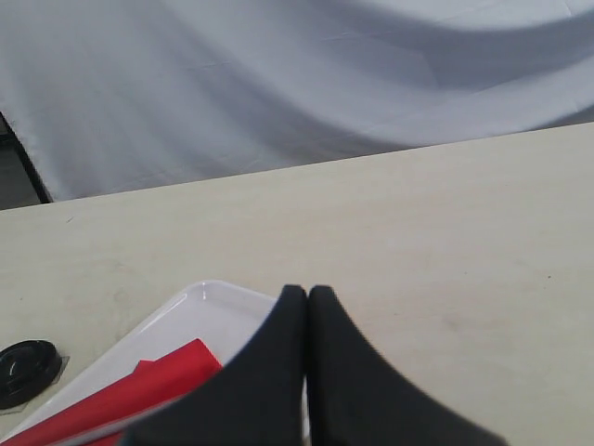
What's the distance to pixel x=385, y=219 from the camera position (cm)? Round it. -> 52 cm
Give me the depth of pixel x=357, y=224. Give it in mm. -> 526 mm
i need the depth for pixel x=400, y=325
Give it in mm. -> 378 mm
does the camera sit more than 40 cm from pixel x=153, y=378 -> No
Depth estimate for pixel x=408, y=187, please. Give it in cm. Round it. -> 58 cm
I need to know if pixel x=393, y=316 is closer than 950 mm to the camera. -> Yes
